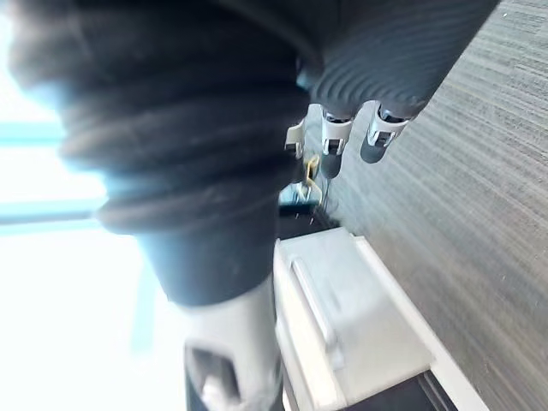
Q: Work out which of the surface at column 330, row 68 and the surface at column 443, row 156 is closer to the camera.
(A) the surface at column 330, row 68 (B) the surface at column 443, row 156
A: A
Q: How much distance separates the camera from the surface at column 475, row 189?
(A) 238.0cm (B) 122.6cm (C) 63.2cm (D) 32.6cm
A: C
Q: what is distance of the surface at column 348, row 282 to the camera
(A) 40.5cm (B) 81.2cm (C) 162.9cm
A: B
Q: How far does the surface at column 345, row 125 sit from the surface at column 330, row 68?
(A) 4.4cm (B) 6.1cm (C) 8.6cm
A: C
Q: hey which is further back, the surface at column 345, row 125 or the surface at column 255, row 375
(A) the surface at column 255, row 375 (B) the surface at column 345, row 125
A: B
Q: the depth at the surface at column 502, row 44?
(A) 53.3cm (B) 104.4cm
A: A
Q: Straight-line distance, the surface at column 255, row 375 to the surface at column 348, row 282?
(A) 35.8cm (B) 80.5cm (C) 53.7cm (D) 120.7cm
A: B
